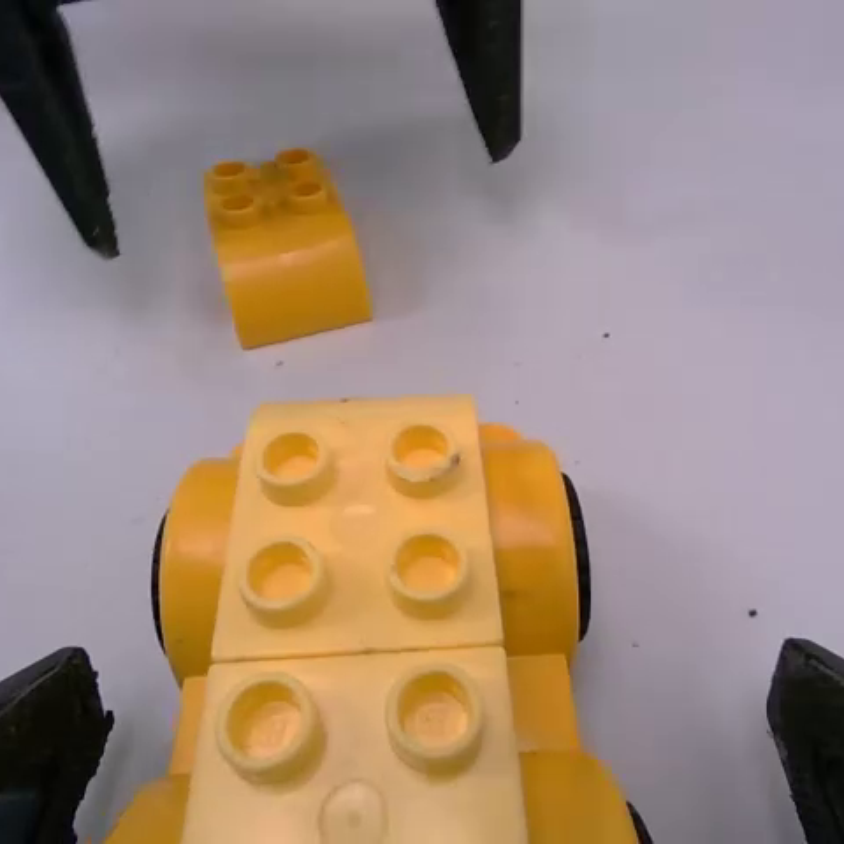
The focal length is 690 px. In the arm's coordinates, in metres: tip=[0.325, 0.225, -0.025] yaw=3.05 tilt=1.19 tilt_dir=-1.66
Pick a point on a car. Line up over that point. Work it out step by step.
Car: at (357, 581)
Where the gripper would land: (436, 682)
Gap right in the image ≈ -0.009 m
Gap up in the image ≈ 0.004 m
Image right, in the arm's axes = (cos(yaw), sin(yaw)) = (cos(3.05), sin(3.05)) = (-0.996, 0.091)
Image up, in the arm's axes = (-sin(yaw), cos(yaw)) = (-0.091, -0.996)
Move = gap right × image right + gap up × image up = -0.009 × (-0.996, 0.091) + 0.004 × (-0.091, -0.996) = (0.009, -0.005) m
Goal = tip + move = (0.325, 0.225) + (0.009, -0.005) = (0.334, 0.220) m
Length of the move = √(0.009² + (-0.005)²) = 0.010 m
Lined up already (within 0.02 m)? 0.010 < 0.02, so yes
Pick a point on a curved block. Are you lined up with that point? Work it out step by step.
Curved block: at (287, 264)
Where the gripper would land: (436, 682)
Gap right in the image ≈ -0.034 m
Gap up in the image ≈ 0.096 m
Image right, in the arm's axes = (cos(yaw), sin(yaw)) = (cos(3.05), sin(3.05)) = (-0.996, 0.091)
Image up, in the arm's axes = (-sin(yaw), cos(yaw)) = (-0.091, -0.996)
Move = gap right × image right + gap up × image up = -0.034 × (-0.996, 0.091) + 0.096 × (-0.091, -0.996) = (0.025, -0.099) m
Goal = tip + move = (0.325, 0.225) + (0.025, -0.099) = (0.350, 0.126) m
Length of the move = √(0.025² + (-0.099)²) = 0.102 m
Lined up (within 0.02 m)? 0.102 ≥ 0.02, so no
